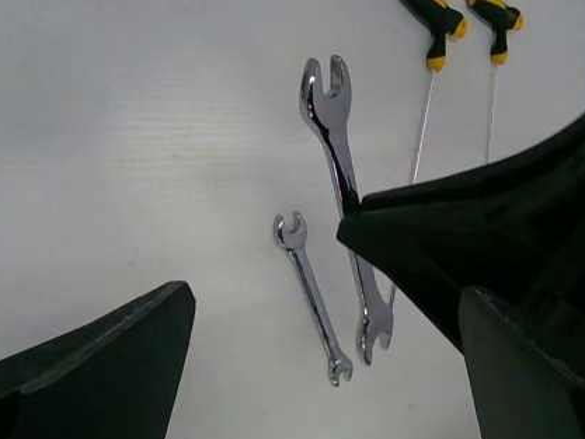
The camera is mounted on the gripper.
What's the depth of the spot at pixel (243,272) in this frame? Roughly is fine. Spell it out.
Three hundred thirty-two millimetres.

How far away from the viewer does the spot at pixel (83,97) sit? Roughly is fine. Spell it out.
Two hundred sixty-eight millimetres.

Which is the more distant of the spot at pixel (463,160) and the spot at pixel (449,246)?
The spot at pixel (463,160).

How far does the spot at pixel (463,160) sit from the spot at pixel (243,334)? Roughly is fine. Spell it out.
Two hundred fifty-seven millimetres.

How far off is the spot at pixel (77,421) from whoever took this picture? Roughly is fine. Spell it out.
Ninety millimetres.

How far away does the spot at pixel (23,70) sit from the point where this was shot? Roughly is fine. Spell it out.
Two hundred fifty-one millimetres.

